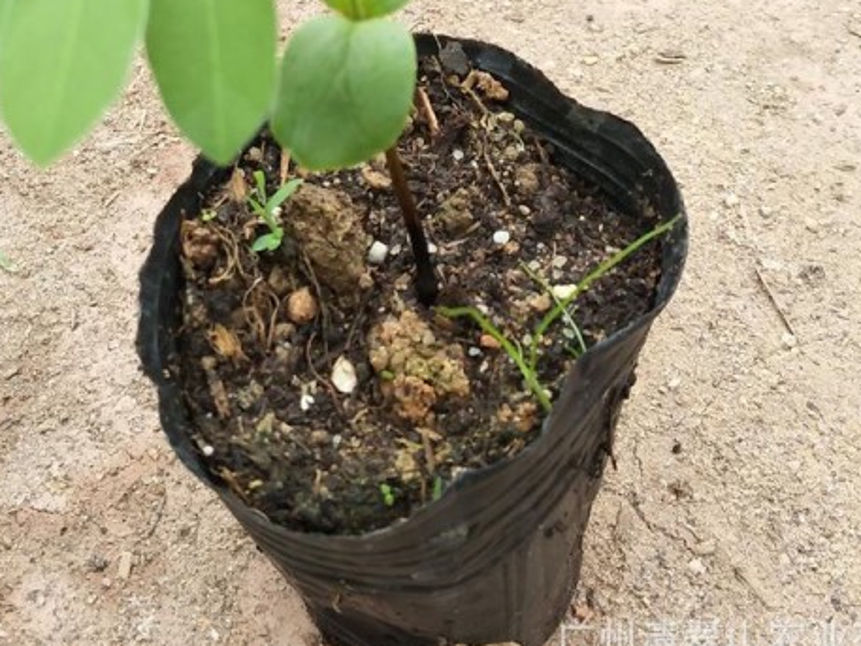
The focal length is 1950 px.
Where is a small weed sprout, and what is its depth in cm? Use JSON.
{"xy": [552, 313], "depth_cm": 38.0}
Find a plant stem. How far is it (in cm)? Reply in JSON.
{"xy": [413, 230], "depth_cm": 37.7}
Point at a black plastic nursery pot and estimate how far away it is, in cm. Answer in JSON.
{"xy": [485, 515], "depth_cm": 35.8}
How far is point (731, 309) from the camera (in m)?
0.495
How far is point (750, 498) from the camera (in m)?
0.463
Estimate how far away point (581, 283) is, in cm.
38.5
